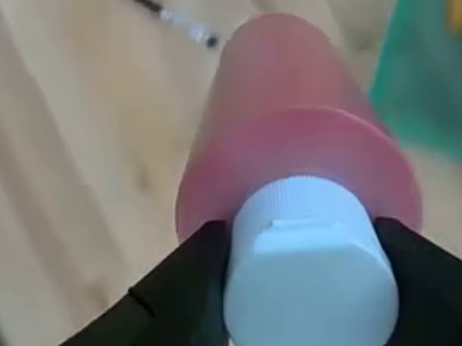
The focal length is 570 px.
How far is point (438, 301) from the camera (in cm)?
7.6
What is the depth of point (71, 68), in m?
0.421
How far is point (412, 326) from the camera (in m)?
0.084
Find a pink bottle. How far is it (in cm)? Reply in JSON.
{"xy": [288, 184], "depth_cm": 10.4}
